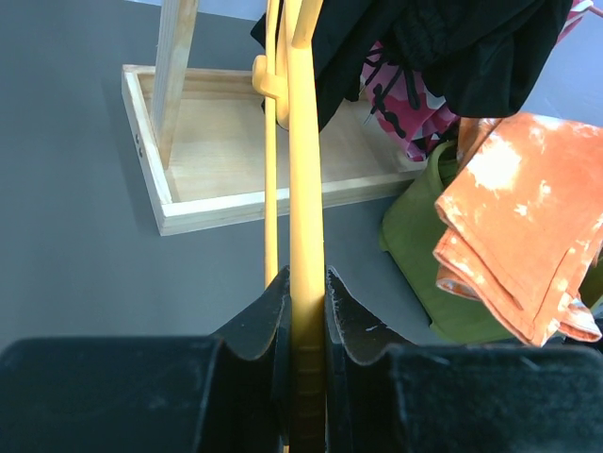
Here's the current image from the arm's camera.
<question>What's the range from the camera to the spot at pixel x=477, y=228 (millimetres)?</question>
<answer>370</answer>
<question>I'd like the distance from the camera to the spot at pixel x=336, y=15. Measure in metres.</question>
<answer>0.352</answer>
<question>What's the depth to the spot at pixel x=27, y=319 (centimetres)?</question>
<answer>35.8</answer>
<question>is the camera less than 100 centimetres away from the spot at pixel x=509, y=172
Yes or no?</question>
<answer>Yes</answer>
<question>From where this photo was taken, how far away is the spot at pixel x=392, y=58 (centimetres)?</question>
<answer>38.3</answer>
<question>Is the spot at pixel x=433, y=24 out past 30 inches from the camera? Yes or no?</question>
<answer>No</answer>
